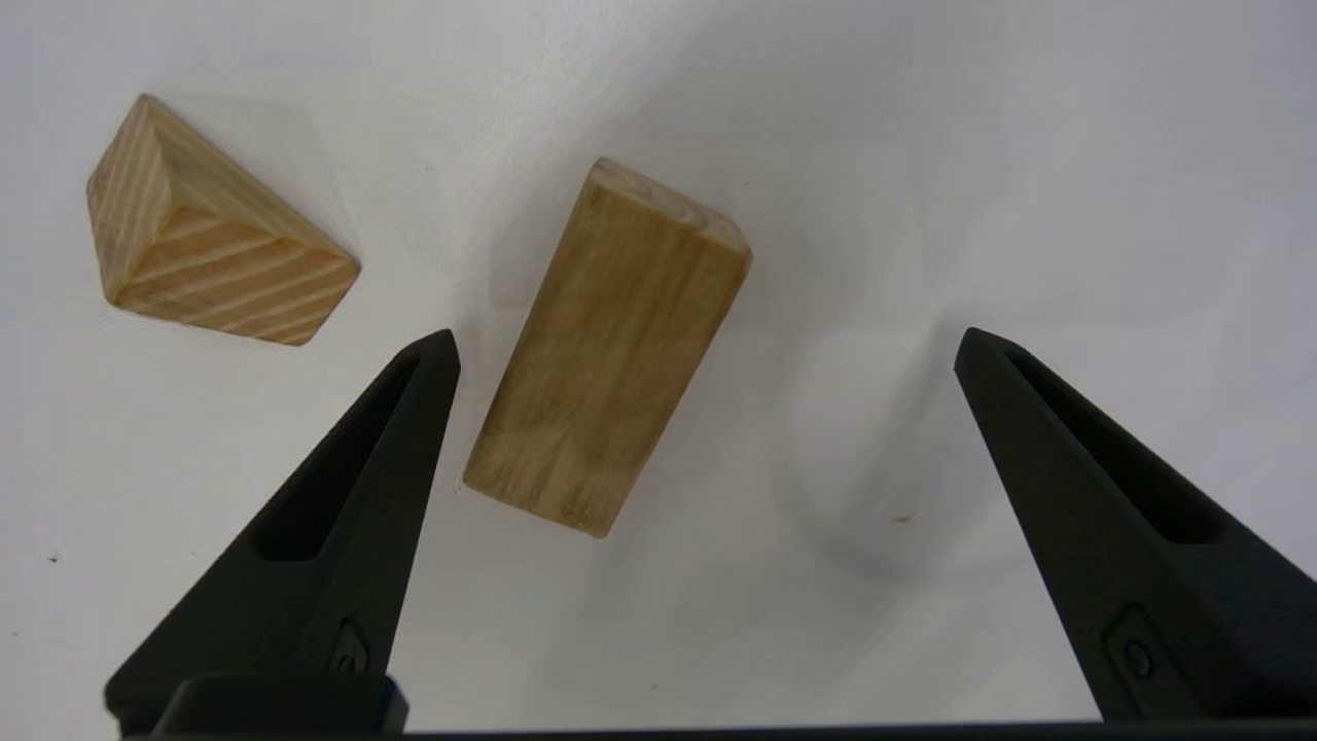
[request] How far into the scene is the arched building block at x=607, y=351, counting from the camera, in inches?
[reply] Approx. 4.2 in.
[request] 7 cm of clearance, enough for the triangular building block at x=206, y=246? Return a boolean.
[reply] True
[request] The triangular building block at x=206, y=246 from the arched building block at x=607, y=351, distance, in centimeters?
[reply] Approx. 7.1 cm.
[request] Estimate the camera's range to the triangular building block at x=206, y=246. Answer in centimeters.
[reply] Approx. 11.2 cm.
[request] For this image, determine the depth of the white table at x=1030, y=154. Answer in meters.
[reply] Approx. 0.126 m.
